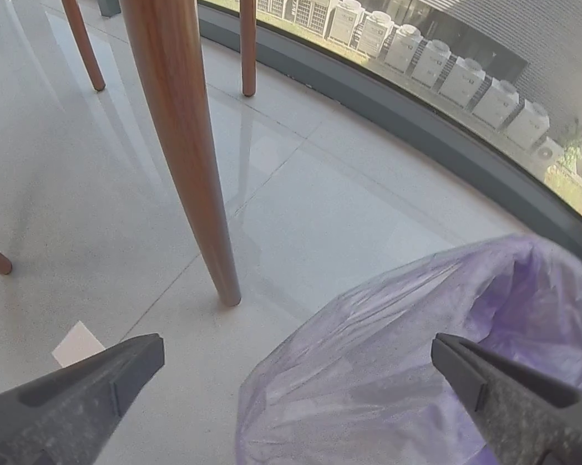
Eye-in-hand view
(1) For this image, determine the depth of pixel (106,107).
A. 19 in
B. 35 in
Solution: A. 19 in
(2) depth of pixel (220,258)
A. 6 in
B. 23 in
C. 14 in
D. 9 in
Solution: D. 9 in
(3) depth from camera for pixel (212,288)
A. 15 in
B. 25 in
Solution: A. 15 in
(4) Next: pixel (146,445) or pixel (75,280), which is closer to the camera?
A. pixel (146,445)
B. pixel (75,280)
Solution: A. pixel (146,445)
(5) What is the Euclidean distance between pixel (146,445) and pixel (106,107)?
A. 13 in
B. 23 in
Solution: B. 23 in
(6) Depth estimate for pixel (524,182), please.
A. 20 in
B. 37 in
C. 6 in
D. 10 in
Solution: A. 20 in
